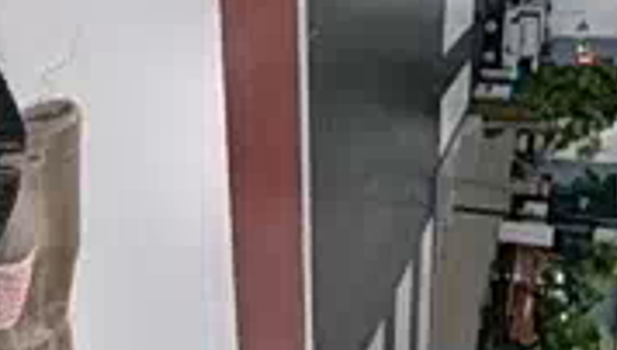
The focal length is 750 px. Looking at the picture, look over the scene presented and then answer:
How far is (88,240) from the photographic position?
1.180 feet

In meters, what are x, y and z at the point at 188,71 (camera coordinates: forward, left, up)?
(0.442, 0.072, 0.062)

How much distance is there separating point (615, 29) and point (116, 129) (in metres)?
14.643

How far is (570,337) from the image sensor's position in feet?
36.158

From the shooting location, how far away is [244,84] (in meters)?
2.642

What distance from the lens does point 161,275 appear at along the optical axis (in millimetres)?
432

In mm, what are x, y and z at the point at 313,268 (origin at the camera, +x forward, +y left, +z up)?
(3667, -17, -452)

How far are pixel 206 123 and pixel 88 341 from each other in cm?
15.9

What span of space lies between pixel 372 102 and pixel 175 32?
4.045 metres

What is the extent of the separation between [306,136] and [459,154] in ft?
14.973

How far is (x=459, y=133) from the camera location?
25.446ft

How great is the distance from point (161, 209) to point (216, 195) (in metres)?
0.072

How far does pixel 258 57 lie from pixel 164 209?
92.63 inches

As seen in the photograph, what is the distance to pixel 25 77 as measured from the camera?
0.310m

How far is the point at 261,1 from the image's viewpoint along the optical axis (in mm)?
2715

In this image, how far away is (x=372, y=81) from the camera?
172.53 inches

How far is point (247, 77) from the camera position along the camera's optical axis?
2.661 meters

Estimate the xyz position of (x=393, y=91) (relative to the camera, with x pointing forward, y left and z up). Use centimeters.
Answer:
(492.2, -54.1, 54.5)
